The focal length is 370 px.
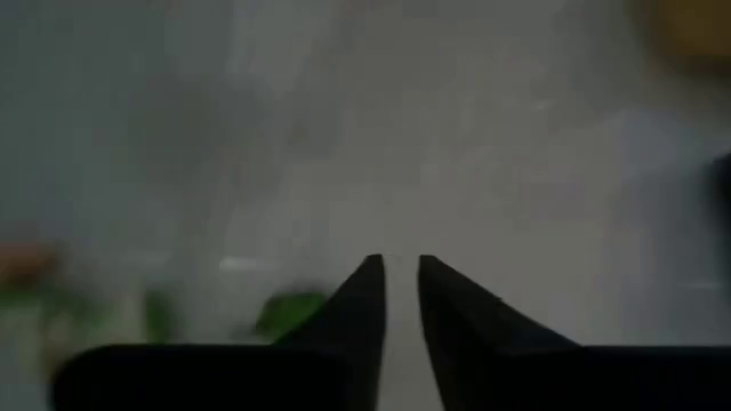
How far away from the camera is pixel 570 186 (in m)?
0.21

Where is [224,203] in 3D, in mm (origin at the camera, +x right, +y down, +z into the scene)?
(-69, -2, 178)

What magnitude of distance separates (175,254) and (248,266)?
3.3 cm

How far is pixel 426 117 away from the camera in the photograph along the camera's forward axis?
0.686ft

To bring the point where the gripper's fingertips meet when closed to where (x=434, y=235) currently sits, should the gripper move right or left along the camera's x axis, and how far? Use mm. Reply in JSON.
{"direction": "right", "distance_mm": 24}

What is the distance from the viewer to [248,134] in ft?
0.62

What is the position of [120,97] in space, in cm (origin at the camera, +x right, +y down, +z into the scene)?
(-12.3, -5.5, 18.2)

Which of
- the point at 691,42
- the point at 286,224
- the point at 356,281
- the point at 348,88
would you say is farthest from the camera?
the point at 691,42

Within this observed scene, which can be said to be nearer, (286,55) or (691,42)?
(286,55)

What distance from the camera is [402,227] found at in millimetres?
190

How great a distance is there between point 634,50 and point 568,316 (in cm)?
18.9

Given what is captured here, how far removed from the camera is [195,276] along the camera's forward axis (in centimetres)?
16.7

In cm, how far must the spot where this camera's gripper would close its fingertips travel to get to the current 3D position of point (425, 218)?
8.8

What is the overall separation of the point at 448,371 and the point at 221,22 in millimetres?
209

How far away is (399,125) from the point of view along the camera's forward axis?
20.5 cm

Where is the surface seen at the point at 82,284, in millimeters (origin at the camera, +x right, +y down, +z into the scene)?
(-122, 33, 157)

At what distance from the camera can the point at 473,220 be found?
198mm

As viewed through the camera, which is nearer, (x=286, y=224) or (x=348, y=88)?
(x=286, y=224)

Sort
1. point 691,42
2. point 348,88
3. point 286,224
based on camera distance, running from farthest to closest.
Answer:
1. point 691,42
2. point 348,88
3. point 286,224

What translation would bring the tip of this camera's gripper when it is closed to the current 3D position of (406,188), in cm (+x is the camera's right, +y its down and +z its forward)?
(0.9, -2.9, 8.7)

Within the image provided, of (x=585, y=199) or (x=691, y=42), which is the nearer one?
(x=585, y=199)

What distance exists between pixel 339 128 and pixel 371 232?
59 mm

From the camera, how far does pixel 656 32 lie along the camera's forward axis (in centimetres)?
25.5

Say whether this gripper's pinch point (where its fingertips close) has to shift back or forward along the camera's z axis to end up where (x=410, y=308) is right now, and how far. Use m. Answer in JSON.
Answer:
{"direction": "forward", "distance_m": 0.071}

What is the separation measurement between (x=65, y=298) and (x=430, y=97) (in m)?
0.20

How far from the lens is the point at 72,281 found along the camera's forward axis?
0.15 metres

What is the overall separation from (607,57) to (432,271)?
0.778ft
